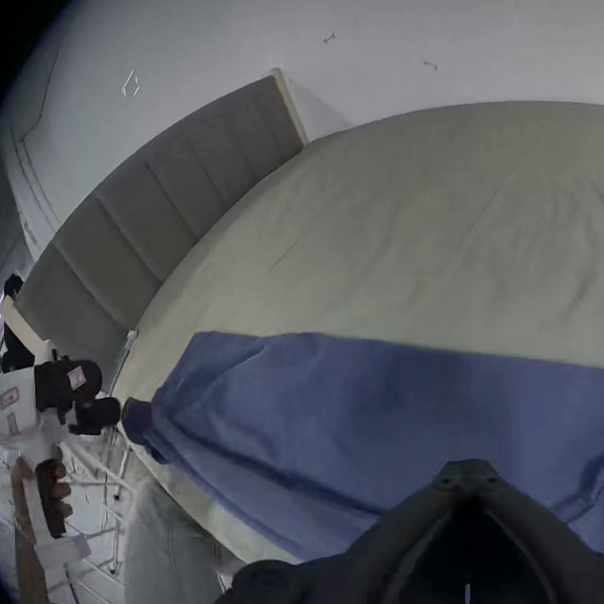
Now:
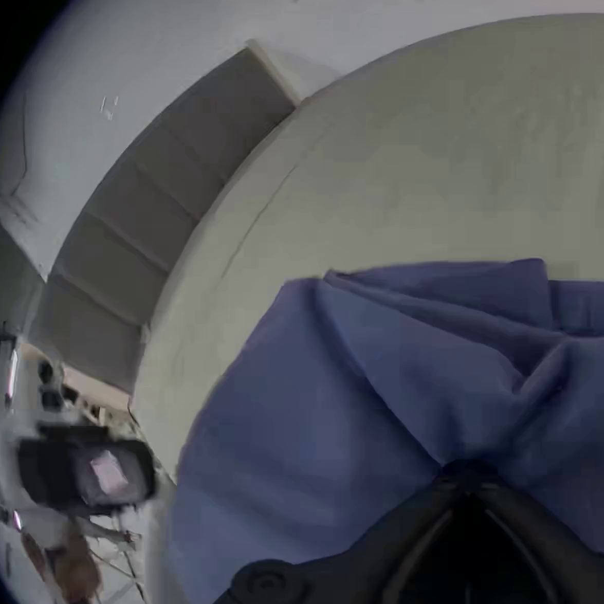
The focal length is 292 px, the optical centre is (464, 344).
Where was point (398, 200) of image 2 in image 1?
[423, 309]
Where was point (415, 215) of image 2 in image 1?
[437, 325]
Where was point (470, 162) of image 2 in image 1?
[474, 288]
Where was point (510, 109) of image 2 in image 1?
[503, 240]
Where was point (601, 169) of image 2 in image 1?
[561, 303]
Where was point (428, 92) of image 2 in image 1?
[439, 205]
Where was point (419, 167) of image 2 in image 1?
[437, 284]
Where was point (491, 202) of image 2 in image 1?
[489, 323]
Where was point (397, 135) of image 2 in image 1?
[416, 247]
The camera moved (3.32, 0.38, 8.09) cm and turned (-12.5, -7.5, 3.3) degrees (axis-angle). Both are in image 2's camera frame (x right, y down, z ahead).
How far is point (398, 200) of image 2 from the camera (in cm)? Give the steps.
In image 1: (423, 309)
Lens distortion: too large to triangulate
Depth by eye ≈ 15.8 cm
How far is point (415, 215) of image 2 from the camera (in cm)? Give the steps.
In image 1: (437, 325)
Lens distortion: too large to triangulate
Depth by eye ≈ 14.8 cm
